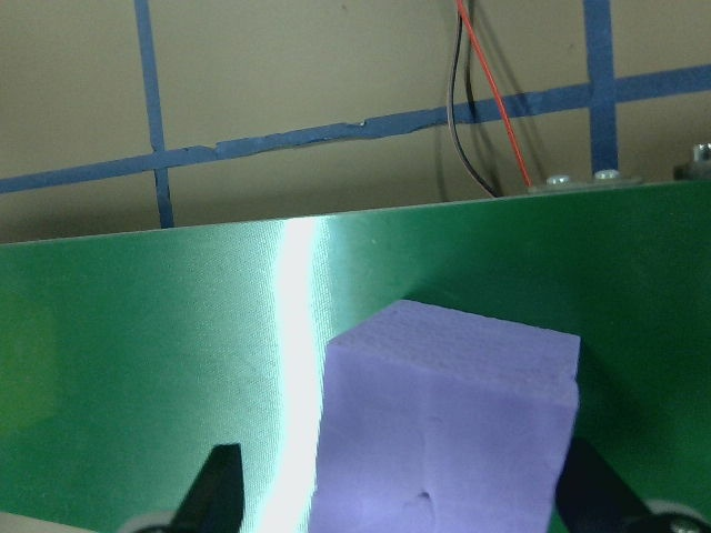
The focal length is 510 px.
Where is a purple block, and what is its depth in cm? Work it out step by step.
Location: (444, 434)
Edge pixels: (323, 412), (571, 437)
Apparent size = sqrt((571 - 323)^2 + (437 - 412)^2) = 249 px
Actual size: about 6.1 cm
Distance from the camera = focal length * actual size / apparent size = 510 * 6.1 / 249 = 12.5 cm
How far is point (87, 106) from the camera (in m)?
0.320
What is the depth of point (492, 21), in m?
0.227
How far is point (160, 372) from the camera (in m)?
0.233
